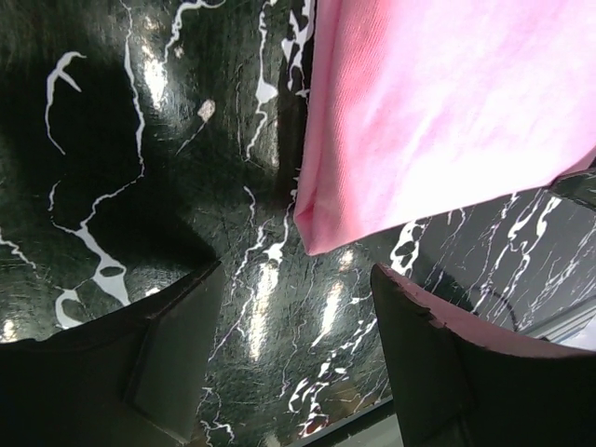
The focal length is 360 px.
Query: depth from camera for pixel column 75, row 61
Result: about 9.2 centimeters
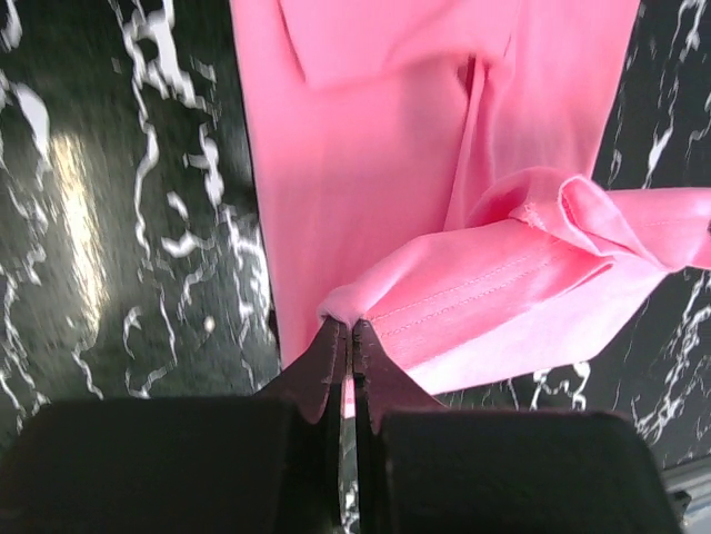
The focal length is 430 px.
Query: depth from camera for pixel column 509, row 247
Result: about 16.7 centimeters
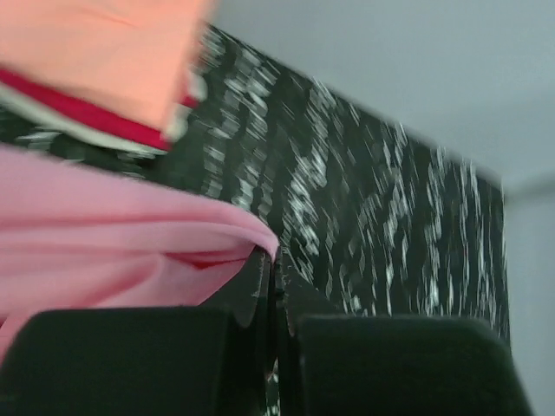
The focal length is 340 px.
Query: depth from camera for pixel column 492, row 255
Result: about 81.5 centimeters
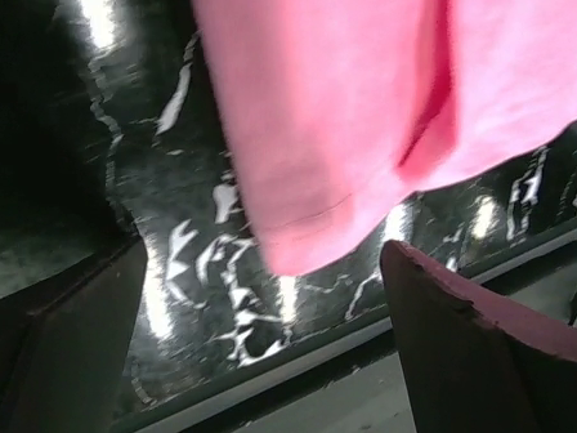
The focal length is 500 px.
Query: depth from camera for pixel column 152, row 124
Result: about 13.1 centimeters
